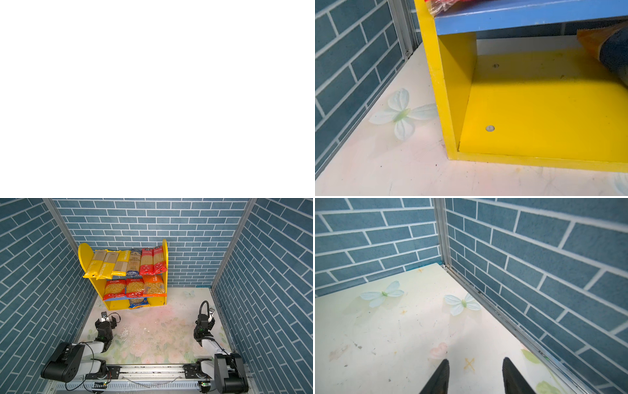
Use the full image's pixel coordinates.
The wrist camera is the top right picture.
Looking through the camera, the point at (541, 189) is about 22.9 centimeters away.
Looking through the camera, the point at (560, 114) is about 28.5 centimeters away.
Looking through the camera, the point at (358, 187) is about 24.0 centimeters away.
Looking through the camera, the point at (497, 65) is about 38.2 centimeters away.
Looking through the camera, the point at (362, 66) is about 42.0 centimeters away.
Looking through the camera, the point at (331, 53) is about 34.5 centimeters away.
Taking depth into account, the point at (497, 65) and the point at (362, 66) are 24.5 centimeters apart.
